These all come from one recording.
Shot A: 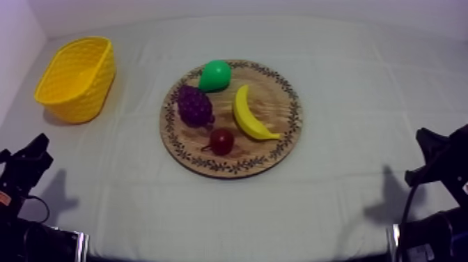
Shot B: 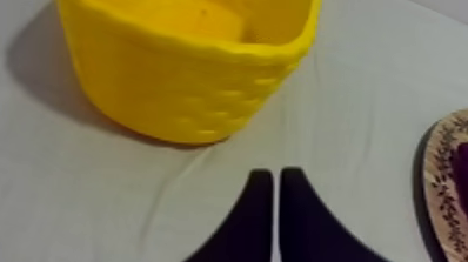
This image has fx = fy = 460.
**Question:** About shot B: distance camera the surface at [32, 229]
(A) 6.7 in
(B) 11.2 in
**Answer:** B

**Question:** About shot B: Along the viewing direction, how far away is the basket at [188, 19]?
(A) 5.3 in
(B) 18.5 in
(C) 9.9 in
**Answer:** B

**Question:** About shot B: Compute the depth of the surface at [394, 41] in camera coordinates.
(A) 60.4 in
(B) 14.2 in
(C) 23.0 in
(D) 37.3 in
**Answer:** C

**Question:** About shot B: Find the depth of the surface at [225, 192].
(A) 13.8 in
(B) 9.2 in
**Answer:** A

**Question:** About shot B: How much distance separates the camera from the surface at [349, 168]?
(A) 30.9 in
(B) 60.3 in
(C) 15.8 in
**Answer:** C

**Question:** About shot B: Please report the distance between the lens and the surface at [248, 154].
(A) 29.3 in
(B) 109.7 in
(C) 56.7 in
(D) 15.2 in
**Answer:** D

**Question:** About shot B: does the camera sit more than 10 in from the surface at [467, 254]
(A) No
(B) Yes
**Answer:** B

